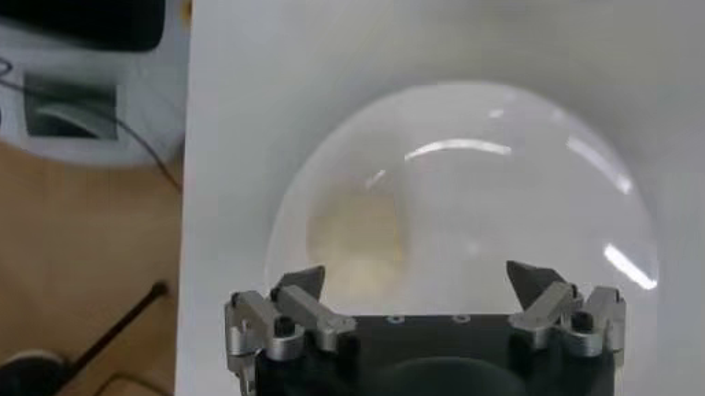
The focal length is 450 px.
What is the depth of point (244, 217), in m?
0.366
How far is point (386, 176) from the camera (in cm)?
35.9
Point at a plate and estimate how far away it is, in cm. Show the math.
Location: (531, 185)
Edges: (293, 181), (652, 229)
Apparent size = sqrt((652 - 293)^2 + (229 - 181)^2) = 362 px
True size ≈ 28.6 cm
Distance = focal length * true size / apparent size = 450 * 28.6 / 362 = 35.6 cm
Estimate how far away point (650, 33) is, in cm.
38.4
